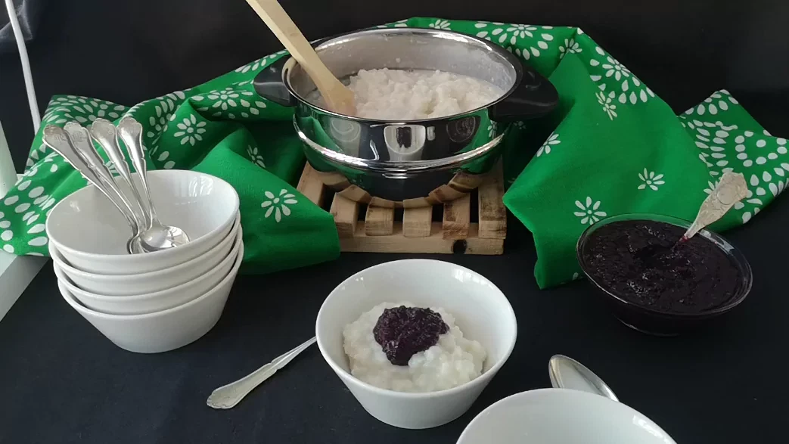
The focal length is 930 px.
From the image, the width of the glass bowl near (656, 315) is estimated at 13.1 cm.
The length of the wooden trivet near (417, 220) is about 19.2 cm.
A string stretched from the stainless steel pot near (408, 144) to the white ceramic bowl near (423, 293) would measure 13.0 cm.
Lengthwise, the stainless steel pot near (408, 144) comes in at around 26.4 cm.
The white ceramic bowl near (423, 293) is approximately 13.1 cm in width.
